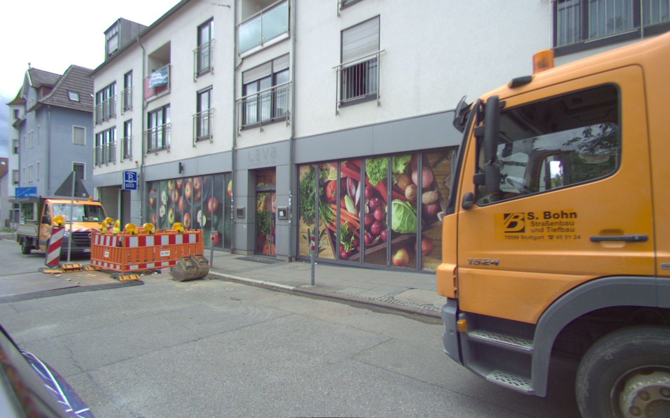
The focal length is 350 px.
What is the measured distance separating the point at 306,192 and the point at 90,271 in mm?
6527

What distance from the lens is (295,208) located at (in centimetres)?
1113

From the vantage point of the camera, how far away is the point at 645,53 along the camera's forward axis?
202cm

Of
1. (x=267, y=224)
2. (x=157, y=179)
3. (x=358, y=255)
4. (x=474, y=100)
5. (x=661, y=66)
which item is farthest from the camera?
(x=157, y=179)

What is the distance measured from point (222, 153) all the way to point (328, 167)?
545cm

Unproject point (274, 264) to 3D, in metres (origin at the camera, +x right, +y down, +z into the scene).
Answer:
(-1.71, 1.70, 10.76)

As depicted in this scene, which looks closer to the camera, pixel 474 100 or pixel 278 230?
pixel 474 100

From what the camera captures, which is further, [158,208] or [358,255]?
[158,208]

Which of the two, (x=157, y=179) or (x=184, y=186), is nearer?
(x=184, y=186)

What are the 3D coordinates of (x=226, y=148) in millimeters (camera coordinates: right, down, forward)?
(-4033, -2249, 13618)

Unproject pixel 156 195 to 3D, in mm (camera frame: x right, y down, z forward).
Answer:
(-8903, -599, 17877)

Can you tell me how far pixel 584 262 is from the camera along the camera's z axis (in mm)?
2120

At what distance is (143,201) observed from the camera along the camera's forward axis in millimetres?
18566

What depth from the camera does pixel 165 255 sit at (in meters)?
13.6

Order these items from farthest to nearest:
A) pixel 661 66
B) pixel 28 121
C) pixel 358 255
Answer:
pixel 28 121 > pixel 358 255 > pixel 661 66

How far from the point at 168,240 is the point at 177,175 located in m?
7.41

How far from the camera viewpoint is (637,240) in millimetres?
1976

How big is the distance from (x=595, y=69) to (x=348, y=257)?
805 cm

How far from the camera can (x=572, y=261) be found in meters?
2.16

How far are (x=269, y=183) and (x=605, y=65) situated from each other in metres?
10.9

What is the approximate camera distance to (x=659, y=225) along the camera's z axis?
75.6 inches

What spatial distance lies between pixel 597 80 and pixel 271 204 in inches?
431

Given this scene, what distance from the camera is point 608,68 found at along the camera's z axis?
2.15m
